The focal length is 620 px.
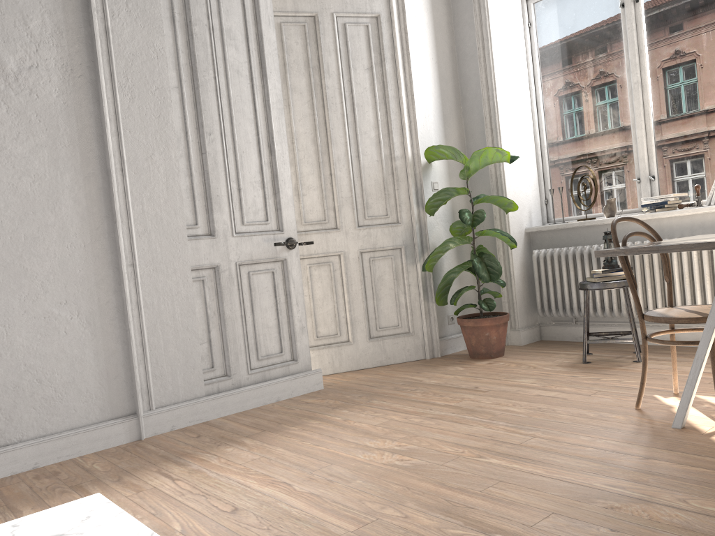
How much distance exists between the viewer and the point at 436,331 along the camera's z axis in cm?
484

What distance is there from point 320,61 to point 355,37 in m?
0.34

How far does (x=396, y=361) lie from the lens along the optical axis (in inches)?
187

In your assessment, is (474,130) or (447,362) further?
(474,130)

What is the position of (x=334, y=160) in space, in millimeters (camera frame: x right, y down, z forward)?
(-174, -842, 4604)

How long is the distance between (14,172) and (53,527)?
2312 millimetres

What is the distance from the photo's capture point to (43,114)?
312 centimetres

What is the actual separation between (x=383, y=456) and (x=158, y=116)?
226 centimetres

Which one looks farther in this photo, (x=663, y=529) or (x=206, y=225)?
(x=206, y=225)

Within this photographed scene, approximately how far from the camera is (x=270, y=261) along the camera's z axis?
3.98 m

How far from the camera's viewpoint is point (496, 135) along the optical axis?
4.97 m

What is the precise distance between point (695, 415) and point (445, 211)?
2.66 meters

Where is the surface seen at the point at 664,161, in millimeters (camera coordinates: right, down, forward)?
(2230, -812, 4499)

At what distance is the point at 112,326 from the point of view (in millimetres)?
3292

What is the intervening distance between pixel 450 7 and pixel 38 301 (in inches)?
156

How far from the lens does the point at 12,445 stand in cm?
295

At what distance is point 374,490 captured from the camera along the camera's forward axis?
2273mm

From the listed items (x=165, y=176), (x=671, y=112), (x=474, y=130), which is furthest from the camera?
(x=474, y=130)

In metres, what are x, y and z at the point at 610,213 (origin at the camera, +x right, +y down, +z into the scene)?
(1.89, -0.45, 4.61)

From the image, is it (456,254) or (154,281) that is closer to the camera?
(154,281)

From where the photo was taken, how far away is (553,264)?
16.0 ft

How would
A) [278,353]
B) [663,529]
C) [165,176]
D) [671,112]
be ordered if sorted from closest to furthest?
[663,529], [165,176], [278,353], [671,112]

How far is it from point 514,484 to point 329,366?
2522mm
